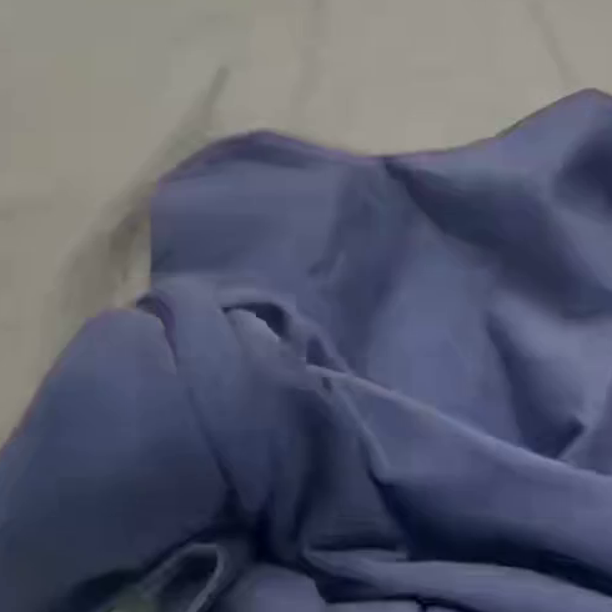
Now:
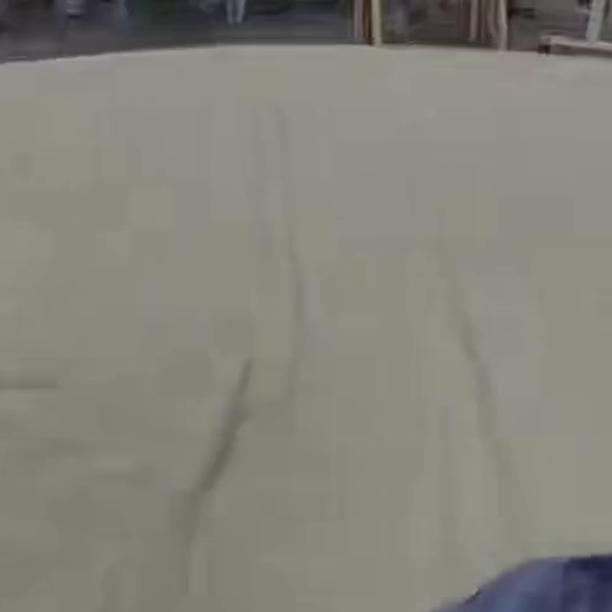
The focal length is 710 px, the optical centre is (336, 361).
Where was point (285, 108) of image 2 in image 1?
out of view
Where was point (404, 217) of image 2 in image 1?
out of view
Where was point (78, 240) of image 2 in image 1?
out of view
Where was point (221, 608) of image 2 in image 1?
hidden
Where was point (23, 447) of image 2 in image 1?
out of view
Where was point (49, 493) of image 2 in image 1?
out of view
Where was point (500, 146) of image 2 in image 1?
out of view
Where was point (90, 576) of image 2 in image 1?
out of view
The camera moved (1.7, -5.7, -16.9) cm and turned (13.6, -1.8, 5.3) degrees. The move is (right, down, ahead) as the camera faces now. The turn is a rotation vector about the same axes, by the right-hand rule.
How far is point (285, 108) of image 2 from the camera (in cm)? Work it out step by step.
In image 1: out of view, so can't triangulate
Estimated depth ≈ 87.8 cm
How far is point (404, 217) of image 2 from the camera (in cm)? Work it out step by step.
In image 1: out of view, so can't triangulate
Estimated depth ≈ 65.9 cm
